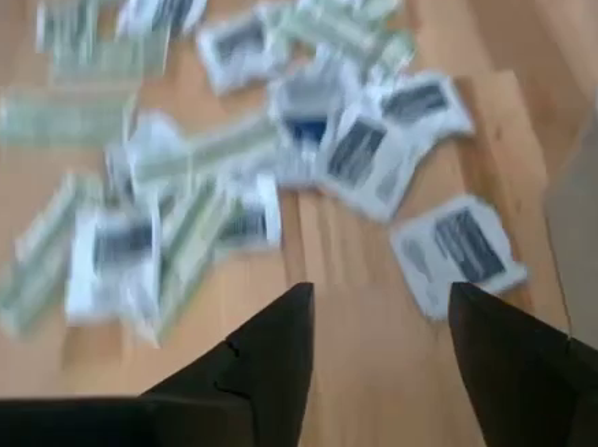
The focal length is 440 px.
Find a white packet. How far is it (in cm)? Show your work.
Location: (117, 245)
Opposite edges: (113, 211), (113, 317)
Apparent size = 317 − 211 = 106 px
Real size ≈ 5.7 cm
Distance = focal length × real size / apparent size = 440 × 5.7 / 106 = 23.7 cm
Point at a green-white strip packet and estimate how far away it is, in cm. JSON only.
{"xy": [59, 118], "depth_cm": 26.5}
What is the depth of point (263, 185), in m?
0.24
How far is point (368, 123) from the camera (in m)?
0.24
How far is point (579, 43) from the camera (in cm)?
26.0
